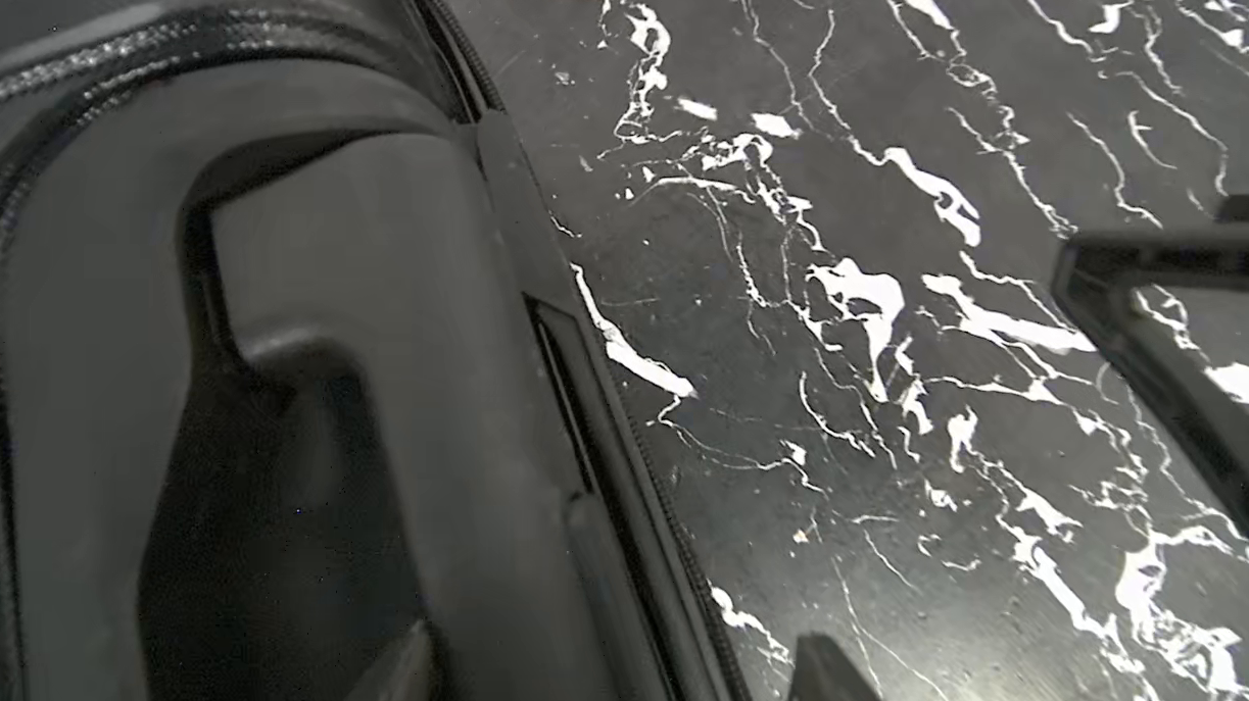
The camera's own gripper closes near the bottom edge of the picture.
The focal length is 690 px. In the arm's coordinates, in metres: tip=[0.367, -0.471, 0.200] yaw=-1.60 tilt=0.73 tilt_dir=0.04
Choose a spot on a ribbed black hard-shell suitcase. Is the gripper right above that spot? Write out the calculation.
Ribbed black hard-shell suitcase: pixel (140, 389)
Spot straight below the gripper: (650, 552)
Gap right in the image ~ -0.064 m
Gap up in the image ~ 0.035 m
Image right, in the arm's axes = (cos(yaw), sin(yaw)) = (cos(-1.60), sin(-1.60)) = (-0.029, -1.000)
Image up, in the arm's axes = (-sin(yaw), cos(yaw)) = (1.000, -0.029)
Move = gap right * image right + gap up * image up = -0.064 * (-0.029, -1.000) + 0.035 * (1.000, -0.029) = (0.037, 0.063) m
Goal = tip + move = (0.367, -0.471) + (0.037, 0.063) = (0.404, -0.408) m
Length of the move = sqrt(0.037**2 + 0.063**2) = 0.073 m
Lined up (within 0.02 m)? 0.073 >= 0.02, so no
